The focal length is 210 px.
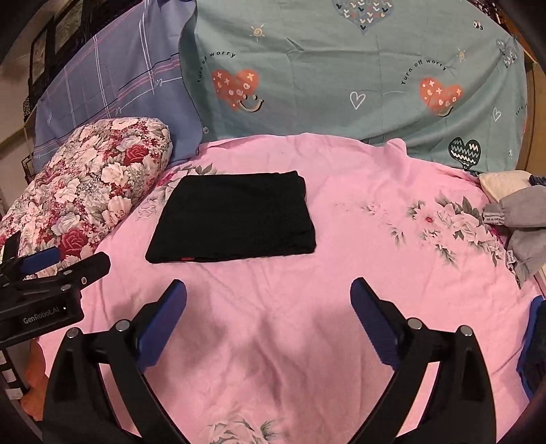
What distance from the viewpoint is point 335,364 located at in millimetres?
190

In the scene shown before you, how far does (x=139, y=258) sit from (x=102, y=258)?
0.244 metres

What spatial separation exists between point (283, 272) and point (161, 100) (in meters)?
0.620

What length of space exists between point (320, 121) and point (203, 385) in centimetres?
61.3

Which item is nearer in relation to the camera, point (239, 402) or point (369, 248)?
point (239, 402)

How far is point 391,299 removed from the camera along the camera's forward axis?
0.240 meters

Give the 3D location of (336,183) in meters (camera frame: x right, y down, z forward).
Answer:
(0.142, -0.085, 0.429)

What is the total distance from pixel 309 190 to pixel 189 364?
37.1 centimetres

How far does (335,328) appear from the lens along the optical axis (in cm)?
22.3

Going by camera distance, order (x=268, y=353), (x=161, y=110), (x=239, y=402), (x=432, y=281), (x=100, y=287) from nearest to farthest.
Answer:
(x=239, y=402) < (x=268, y=353) < (x=432, y=281) < (x=100, y=287) < (x=161, y=110)

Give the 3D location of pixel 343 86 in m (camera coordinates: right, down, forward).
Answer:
(0.188, -0.353, 0.436)

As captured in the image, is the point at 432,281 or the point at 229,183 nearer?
the point at 432,281

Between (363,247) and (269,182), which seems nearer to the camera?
(363,247)

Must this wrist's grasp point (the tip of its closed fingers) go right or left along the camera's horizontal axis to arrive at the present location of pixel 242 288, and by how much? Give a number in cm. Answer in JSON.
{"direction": "left", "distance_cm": 3.9}

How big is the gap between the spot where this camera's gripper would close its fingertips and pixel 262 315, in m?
0.143

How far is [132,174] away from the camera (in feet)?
1.414

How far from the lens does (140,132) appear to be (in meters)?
0.462

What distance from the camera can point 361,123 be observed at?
481 mm

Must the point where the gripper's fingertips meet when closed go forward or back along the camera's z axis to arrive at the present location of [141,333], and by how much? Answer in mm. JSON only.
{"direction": "back", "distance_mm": 68}

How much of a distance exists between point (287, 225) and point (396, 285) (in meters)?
0.198

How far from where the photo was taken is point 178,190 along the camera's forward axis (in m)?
0.419

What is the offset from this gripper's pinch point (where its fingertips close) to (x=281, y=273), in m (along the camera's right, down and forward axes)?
(0.015, 0.035, 0.166)

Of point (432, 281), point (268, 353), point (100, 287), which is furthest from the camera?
point (100, 287)

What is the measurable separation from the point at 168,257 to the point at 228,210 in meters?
0.133

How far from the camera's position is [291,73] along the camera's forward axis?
17.48 inches

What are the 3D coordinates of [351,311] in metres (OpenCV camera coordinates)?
(0.103, 0.112, 0.238)

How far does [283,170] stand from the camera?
480mm
